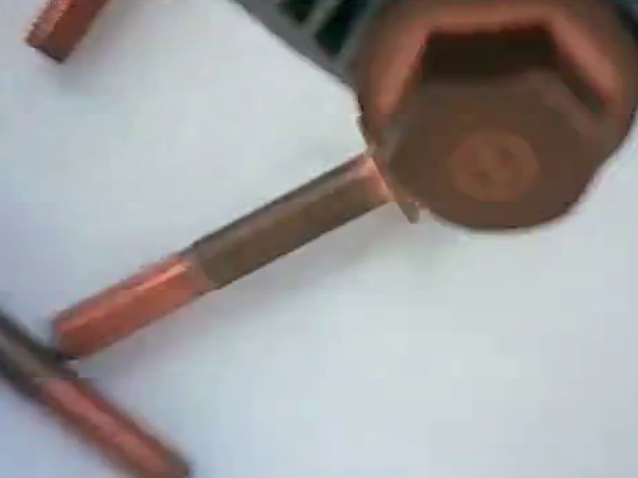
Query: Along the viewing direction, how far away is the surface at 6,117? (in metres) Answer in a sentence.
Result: The surface at 6,117 has a depth from the camera of 0.245 metres.
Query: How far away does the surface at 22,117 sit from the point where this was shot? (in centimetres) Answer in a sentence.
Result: From the viewpoint of this photo, the surface at 22,117 is 24.5 centimetres away.
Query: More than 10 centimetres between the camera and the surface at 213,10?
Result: Yes
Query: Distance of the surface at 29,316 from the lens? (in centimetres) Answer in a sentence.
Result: The estimated depth of the surface at 29,316 from the camera is 25.8 centimetres.
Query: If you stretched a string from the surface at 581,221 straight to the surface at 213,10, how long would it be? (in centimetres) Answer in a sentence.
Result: Measured in 3D, the distance from the surface at 581,221 to the surface at 213,10 is 16.9 centimetres.
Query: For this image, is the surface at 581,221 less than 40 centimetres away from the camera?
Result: Yes
